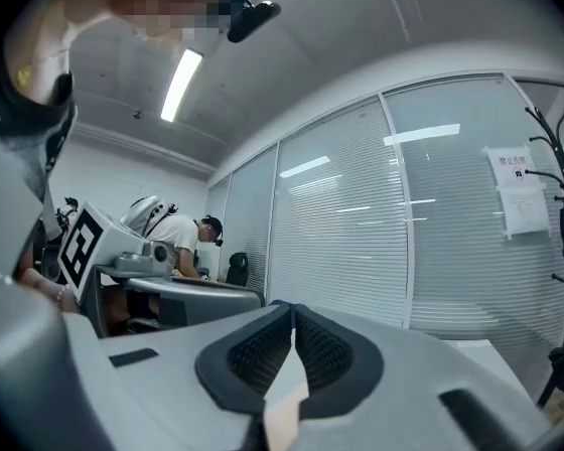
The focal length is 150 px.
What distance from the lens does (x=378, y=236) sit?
0.753 m

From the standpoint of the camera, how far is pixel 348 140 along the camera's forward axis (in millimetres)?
978

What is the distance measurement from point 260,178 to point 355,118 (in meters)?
1.131

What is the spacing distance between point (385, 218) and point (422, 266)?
1.060 feet

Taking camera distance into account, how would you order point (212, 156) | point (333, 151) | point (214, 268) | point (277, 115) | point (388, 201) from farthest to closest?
1. point (212, 156)
2. point (214, 268)
3. point (277, 115)
4. point (333, 151)
5. point (388, 201)

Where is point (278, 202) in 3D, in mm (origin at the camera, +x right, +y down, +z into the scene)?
(-34, -211, 1388)

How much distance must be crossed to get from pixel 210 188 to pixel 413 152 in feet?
10.728

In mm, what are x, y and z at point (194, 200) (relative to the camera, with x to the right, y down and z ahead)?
(-1860, -528, 2988)

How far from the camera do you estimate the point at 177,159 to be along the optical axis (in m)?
2.421

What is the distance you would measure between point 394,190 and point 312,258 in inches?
26.72

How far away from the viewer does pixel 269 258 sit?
1.322 m

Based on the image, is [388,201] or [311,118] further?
[311,118]

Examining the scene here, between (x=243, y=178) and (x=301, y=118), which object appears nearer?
(x=301, y=118)

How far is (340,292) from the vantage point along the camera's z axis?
2.747ft

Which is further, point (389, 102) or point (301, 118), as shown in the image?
point (301, 118)

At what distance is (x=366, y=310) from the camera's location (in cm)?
70.8

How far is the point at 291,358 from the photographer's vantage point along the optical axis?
451mm

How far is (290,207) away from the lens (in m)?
1.269

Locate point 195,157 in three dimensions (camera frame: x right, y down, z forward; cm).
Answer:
(-193.0, -151.1, 299.2)

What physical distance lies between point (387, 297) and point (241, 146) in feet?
8.661

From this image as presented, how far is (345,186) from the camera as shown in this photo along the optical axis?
3.101 ft

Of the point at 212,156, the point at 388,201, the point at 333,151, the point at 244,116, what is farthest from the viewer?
the point at 212,156

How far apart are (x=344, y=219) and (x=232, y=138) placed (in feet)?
9.338
